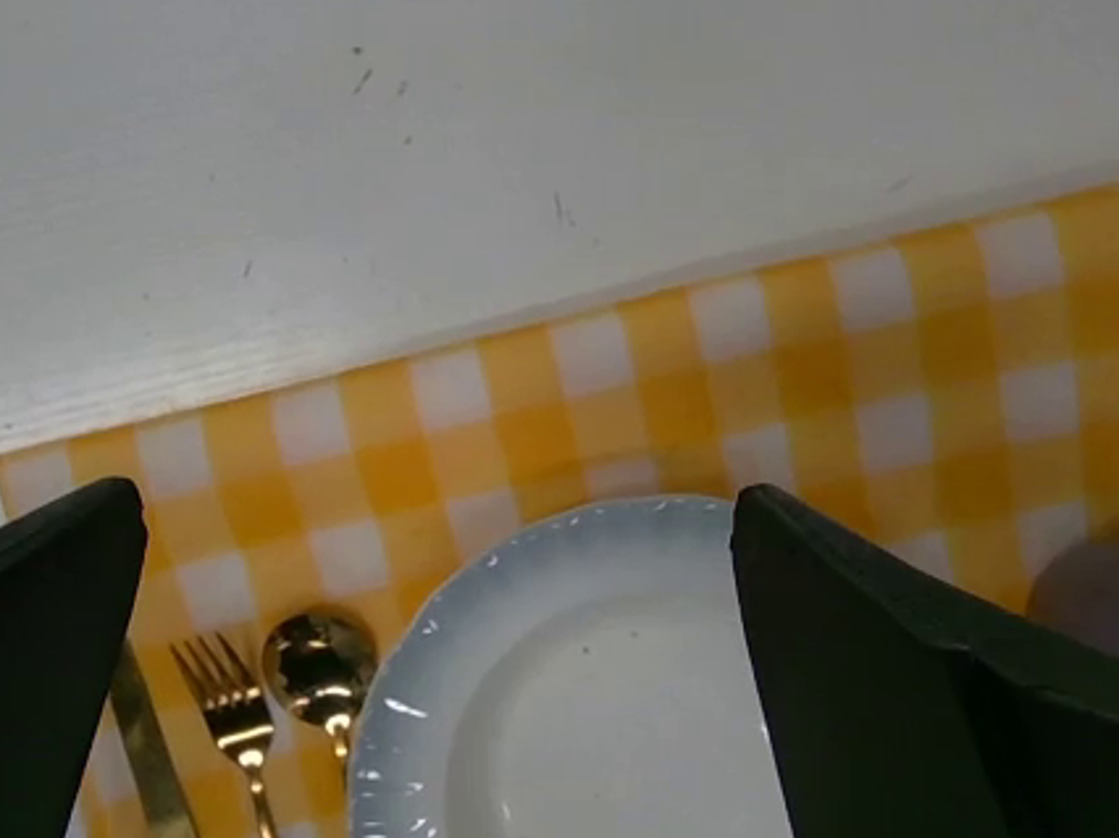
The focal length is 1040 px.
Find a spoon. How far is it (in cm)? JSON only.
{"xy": [319, 655], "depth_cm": 35.5}
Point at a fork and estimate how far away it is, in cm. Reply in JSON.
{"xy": [224, 684], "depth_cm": 37.2}
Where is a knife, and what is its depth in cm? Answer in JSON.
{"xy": [172, 826], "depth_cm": 37.6}
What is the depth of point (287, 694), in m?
0.363
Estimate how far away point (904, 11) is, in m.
0.363
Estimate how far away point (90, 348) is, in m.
0.379
